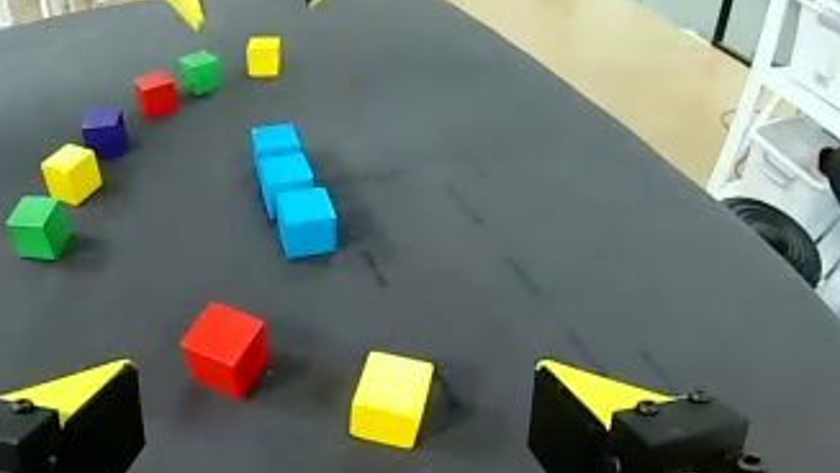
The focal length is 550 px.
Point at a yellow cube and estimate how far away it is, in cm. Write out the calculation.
Pixel: (391, 394)
Endpoints: (356, 390), (424, 407)
Size in pixels = sqrt((424 - 356)^2 + (407 - 390)^2) = 70 px
Physical size ≈ 2.9 cm
Distance = focal length * physical size / size in pixels = 550 * 2.9 / 70 = 22.8 cm
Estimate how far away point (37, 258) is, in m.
0.310
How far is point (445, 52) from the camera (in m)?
0.594
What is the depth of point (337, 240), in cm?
34.1
